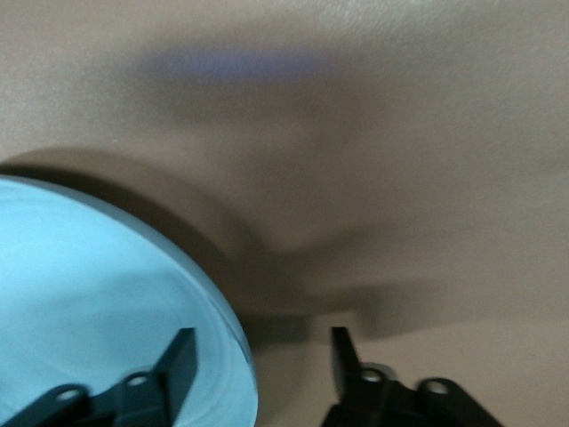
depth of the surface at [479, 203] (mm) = 137
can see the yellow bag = No.
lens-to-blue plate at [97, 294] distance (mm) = 163
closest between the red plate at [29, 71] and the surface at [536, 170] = Not visible.
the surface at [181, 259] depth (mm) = 139
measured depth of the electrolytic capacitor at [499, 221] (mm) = Not in frame.
